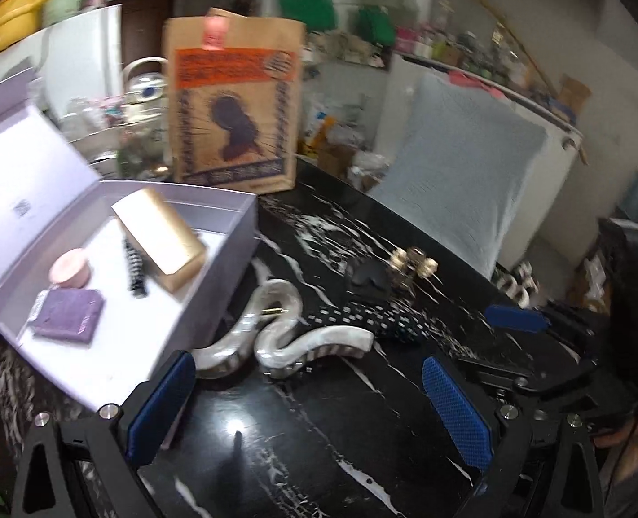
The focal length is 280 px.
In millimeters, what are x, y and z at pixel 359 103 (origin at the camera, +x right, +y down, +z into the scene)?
(343, -1272, 1977)

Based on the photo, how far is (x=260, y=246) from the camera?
0.936 feet

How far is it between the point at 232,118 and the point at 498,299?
36.9cm

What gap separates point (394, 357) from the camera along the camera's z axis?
20.9 cm

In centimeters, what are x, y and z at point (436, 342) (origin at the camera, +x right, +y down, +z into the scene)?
(10.6, 7.3, 22.4)

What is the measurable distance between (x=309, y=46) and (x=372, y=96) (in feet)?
2.086

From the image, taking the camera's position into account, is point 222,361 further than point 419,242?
No

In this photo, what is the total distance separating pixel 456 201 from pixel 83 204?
0.844 meters

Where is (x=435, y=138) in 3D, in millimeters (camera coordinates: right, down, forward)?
(351, -364, 722)

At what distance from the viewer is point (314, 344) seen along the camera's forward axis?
0.561ft

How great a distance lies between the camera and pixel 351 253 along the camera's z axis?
0.968 feet

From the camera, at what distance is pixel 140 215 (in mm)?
209

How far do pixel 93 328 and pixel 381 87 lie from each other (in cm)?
225.6

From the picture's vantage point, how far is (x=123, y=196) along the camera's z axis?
27.1 centimetres

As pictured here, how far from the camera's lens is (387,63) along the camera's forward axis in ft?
6.607

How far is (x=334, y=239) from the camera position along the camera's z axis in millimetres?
308

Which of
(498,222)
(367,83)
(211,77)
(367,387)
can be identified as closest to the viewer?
(367,387)

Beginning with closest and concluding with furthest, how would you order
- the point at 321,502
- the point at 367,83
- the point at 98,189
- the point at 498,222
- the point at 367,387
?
the point at 321,502 → the point at 367,387 → the point at 98,189 → the point at 498,222 → the point at 367,83

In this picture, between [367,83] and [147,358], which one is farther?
[367,83]

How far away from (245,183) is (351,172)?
4.671ft

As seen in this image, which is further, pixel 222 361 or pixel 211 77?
pixel 211 77

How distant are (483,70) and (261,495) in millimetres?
1759

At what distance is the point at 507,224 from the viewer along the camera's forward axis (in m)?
0.672
